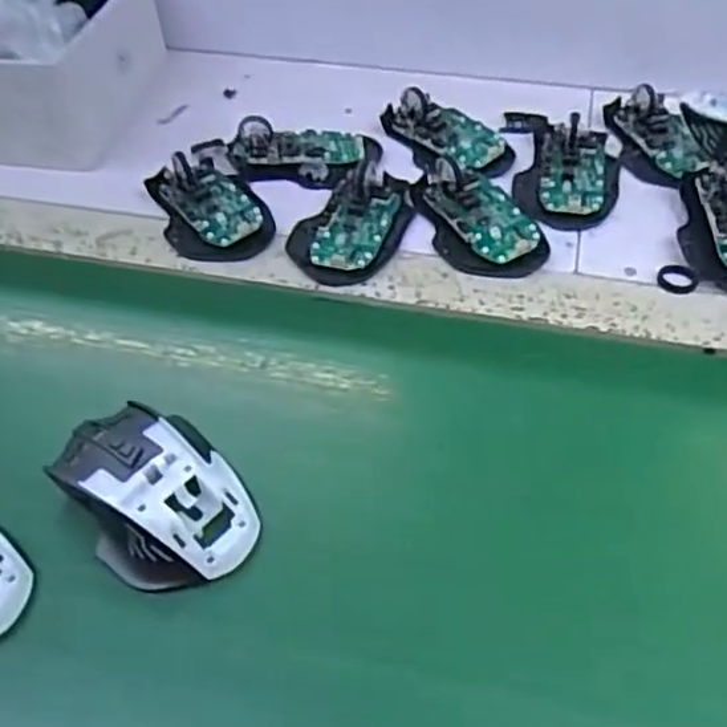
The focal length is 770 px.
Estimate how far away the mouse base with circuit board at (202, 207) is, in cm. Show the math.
Edge pixels: (173, 154), (262, 251)
Real size ≈ 9.4 cm
Size in pixels = √((262 - 173)² + (251 - 154)²) = 132 px
Depth = focal length · real size / size in pixels = 770 · 9.4 / 132 = 54.8 cm
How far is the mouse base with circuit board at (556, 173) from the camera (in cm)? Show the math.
Edge pixels: (574, 111), (573, 231)
Real size ≈ 9.0 cm
Size in pixels = √((574 - 573)² + (231 - 111)²) = 120 px
Depth = focal length · real size / size in pixels = 770 · 9.0 / 120 = 57.8 cm
